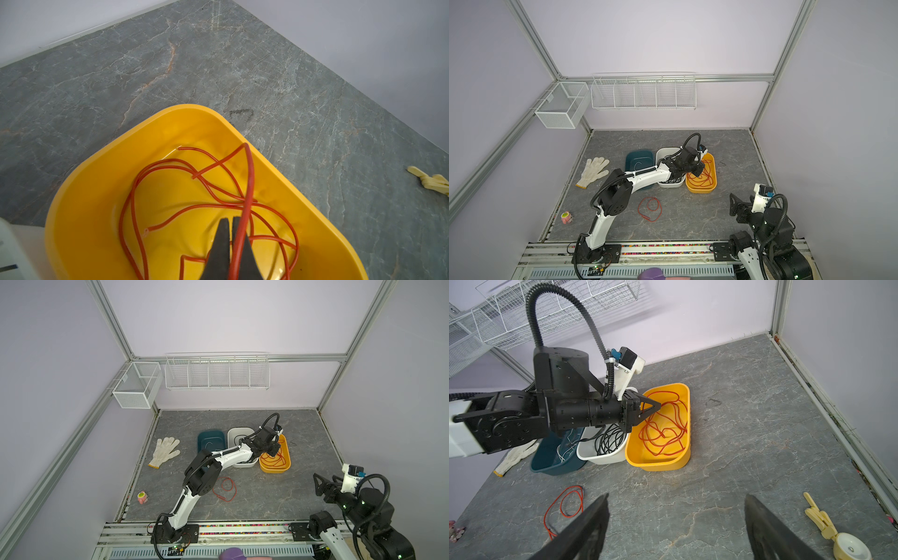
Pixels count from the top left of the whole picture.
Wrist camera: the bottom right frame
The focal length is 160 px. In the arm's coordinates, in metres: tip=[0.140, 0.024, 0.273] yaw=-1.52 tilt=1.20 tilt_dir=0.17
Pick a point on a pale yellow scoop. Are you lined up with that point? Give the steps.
Pale yellow scoop: at (823, 522)
Spot straight below the gripper: (717, 541)
Error right in the picture ≈ 0.169 m
Error up in the picture ≈ 0.016 m
Picture right, in the arm's axes = (cos(yaw), sin(yaw)) = (cos(-1.52), sin(-1.52)) = (0.051, -0.999)
Picture up, in the arm's axes = (-sin(yaw), cos(yaw)) = (0.999, 0.051)
Move = error right × picture right + error up × picture up = 0.169 × (0.051, -0.999) + 0.016 × (0.999, 0.051) = (0.025, -0.168) m
Target = tip + move = (0.140, 0.024) + (0.025, -0.168) = (0.165, -0.144) m
Distance to move = √(0.025² + (-0.168)²) = 0.170 m
Lined up (within 0.02 m)? 0.170 ≥ 0.02, so no
